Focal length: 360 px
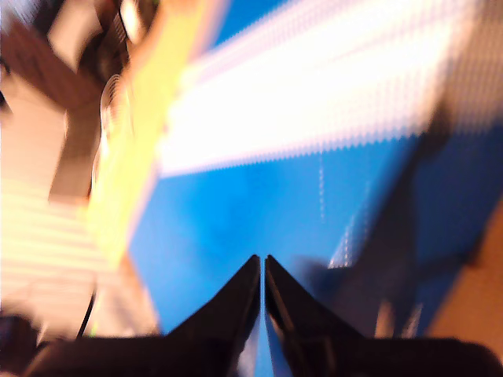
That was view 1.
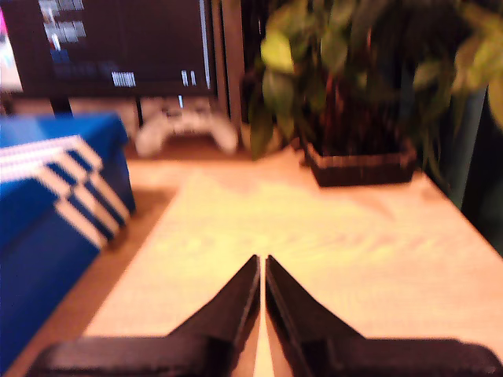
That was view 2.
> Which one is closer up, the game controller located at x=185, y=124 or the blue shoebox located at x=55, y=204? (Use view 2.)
the blue shoebox
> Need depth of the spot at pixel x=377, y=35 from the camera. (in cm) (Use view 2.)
37 cm
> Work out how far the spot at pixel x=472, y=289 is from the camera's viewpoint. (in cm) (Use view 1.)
20 cm
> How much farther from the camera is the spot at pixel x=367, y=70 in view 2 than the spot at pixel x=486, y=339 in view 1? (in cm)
21 cm
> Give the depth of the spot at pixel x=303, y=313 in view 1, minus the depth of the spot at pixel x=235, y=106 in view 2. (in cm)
-49 cm
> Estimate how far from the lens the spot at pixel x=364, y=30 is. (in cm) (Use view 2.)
35 cm
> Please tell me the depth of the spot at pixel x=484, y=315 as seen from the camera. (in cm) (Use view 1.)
20 cm
